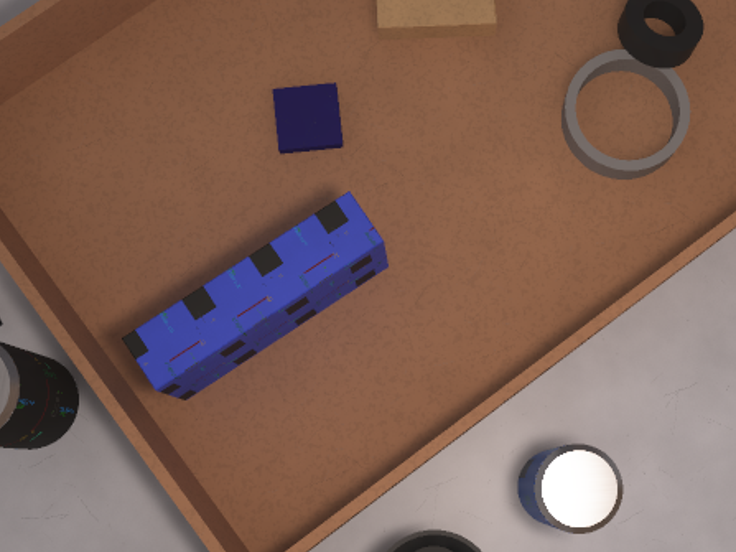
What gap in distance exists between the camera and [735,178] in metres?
0.80

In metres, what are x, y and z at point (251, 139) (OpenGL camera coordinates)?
(-0.084, 0.099, -0.821)

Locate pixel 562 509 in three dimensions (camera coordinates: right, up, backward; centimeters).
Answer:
(11.4, -13.7, -63.2)

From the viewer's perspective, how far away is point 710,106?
80.7 centimetres

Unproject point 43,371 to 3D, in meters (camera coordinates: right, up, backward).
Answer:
(-0.208, -0.062, -0.732)

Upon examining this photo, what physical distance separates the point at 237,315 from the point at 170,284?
0.375ft

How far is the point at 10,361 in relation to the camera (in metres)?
0.68

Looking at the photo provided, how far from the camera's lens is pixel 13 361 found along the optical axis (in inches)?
26.91

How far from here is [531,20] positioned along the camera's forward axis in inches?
32.55

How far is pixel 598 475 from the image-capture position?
63.5 cm

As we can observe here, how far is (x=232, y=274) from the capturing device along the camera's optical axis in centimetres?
71.3

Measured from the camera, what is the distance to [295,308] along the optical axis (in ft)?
2.41

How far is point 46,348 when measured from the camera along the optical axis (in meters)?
0.80

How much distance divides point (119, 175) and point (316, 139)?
14.5 cm
